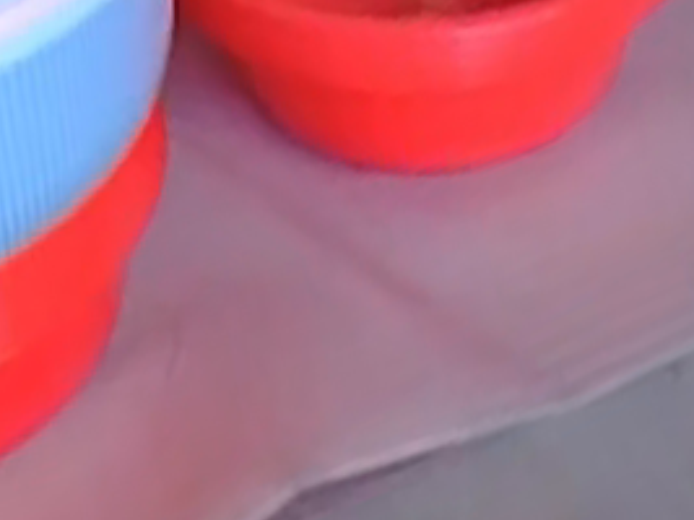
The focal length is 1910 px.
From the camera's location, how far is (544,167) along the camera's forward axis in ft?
3.34

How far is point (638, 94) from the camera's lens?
40.10 inches

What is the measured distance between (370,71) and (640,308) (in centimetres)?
18.5

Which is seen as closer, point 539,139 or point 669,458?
point 669,458

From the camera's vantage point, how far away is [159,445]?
3.041ft

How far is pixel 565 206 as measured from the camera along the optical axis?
1002 millimetres

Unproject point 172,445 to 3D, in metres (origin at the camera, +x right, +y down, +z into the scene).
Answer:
(-0.084, 0.090, 0.926)

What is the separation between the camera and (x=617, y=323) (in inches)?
38.25

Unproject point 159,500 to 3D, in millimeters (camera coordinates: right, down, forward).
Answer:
(-90, 115, 918)

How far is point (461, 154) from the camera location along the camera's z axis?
1.01 meters

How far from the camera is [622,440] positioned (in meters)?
0.93

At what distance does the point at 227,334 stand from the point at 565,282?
0.578 feet

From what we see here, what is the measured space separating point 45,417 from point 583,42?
33.6 centimetres

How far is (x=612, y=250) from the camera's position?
0.99 m

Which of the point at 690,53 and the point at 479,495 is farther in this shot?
the point at 690,53

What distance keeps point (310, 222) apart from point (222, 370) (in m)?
0.09

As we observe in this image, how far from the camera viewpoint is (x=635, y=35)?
3.317ft

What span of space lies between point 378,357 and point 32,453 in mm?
174

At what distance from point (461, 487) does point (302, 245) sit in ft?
0.47

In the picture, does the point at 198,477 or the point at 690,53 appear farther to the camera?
the point at 690,53

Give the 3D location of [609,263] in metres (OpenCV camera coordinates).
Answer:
(0.136, 0.002, 0.989)
